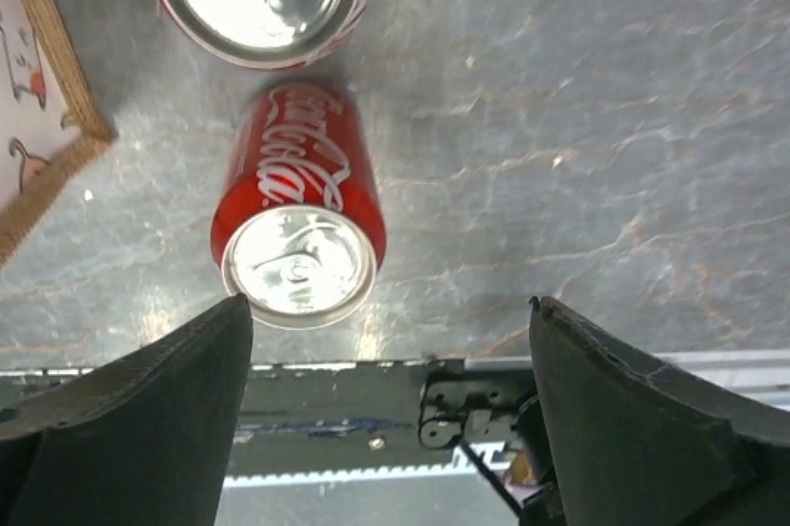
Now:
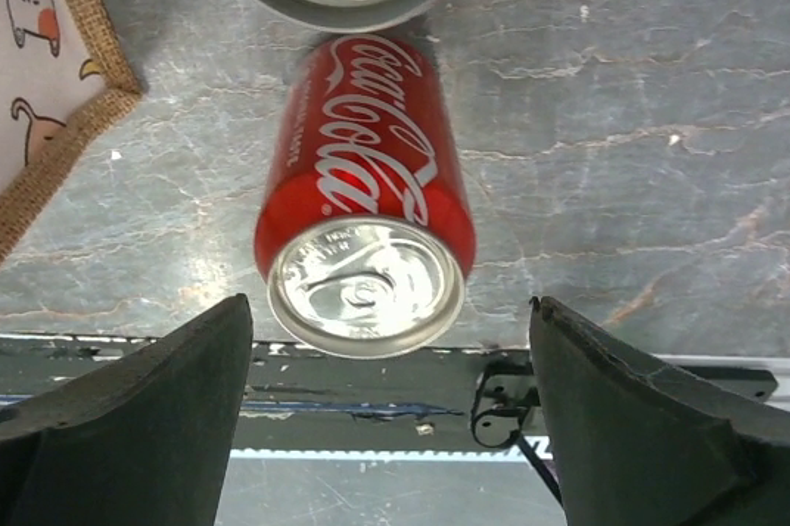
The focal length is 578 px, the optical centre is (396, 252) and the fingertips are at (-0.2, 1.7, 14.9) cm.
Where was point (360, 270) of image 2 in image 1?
[294, 251]
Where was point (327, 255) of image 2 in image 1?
[268, 240]
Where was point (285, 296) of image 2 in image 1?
[236, 279]
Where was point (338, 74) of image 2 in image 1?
[274, 112]
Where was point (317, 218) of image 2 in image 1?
[258, 210]
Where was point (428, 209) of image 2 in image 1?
[342, 199]
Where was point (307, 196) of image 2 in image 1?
[249, 195]
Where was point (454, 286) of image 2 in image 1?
[369, 264]
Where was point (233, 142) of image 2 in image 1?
[191, 179]
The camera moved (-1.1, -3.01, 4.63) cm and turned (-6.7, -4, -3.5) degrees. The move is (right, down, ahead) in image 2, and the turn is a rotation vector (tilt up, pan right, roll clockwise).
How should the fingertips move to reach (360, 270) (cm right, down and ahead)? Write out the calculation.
In image 1: (294, 251)
Lens distortion: small
Without the rotation = (294, 251) rotated by (6.7, 4, 3.5) degrees = (337, 178)
Shift in y = 178 - 270 = -92 px
Pixels from centre = 178 - 252 = -74 px
Depth = (focal length * move down - pixels from centre * move ahead) / shift = (578 * (-3.01) - (-74) * 4.63) / (-92) = (-1739.78 - (-342.62)) / (-92) = -1397.16 / (-92) = 15.2 cm
Right of the camera = (x - centre x) * depth / focal length = (360 - 396) * 15.2 / 578 = -0.9 cm
Down from the camera = (y - centre y) * depth / focal length = (270 - 252) * 15.2 / 578 = 0.5 cm
From the fingertips = (right, down, depth) - fingertips = (-0.9, 0.5, 15.2) - (-0.2, 1.7, 14.9) = (-0.7, -1.2, 0.3) cm
Between the fingers? maybe
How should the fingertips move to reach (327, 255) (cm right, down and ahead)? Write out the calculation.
In image 1: (268, 240)
Lens distortion: small
Without the rotation = (268, 240) rotated by (6.7, 4, 3.5) degrees = (312, 166)
Shift in y = 166 - 255 = -89 px
Pixels from centre = 166 - 252 = -86 px
Depth = (focal length * move down - pixels from centre * move ahead) / shift = (578 * (-3.01) - (-86) * 4.63) / (-89) = (-1739.78 - (-398.18)) / (-89) = -1341.6 / (-89) = 15.1 cm
Right of the camera = (x - centre x) * depth / focal length = (327 - 396) * 15.1 / 578 = -1.8 cm
Down from the camera = (y - centre y) * depth / focal length = (255 - 252) * 15.1 / 578 = 0.1 cm
From the fingertips = (right, down, depth) - fingertips = (-1.8, 0.1, 15.1) - (-0.2, 1.7, 14.9) = (-1.6, -1.6, 0.2) cm
Between the fingers? maybe
